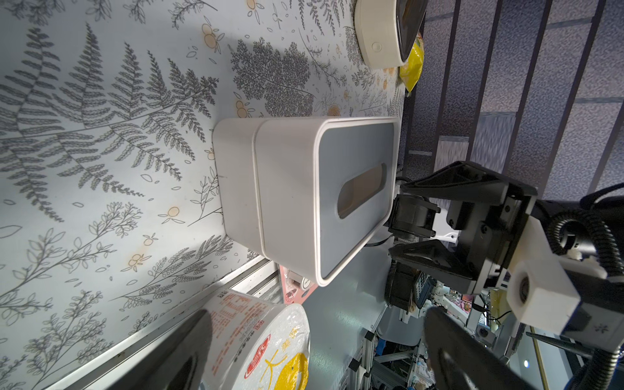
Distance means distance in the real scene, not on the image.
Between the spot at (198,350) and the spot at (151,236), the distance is 12.2 cm.
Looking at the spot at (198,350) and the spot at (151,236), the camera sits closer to the spot at (198,350).
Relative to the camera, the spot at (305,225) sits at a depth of 15.6 cm.
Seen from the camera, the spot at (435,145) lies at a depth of 69.6 cm.
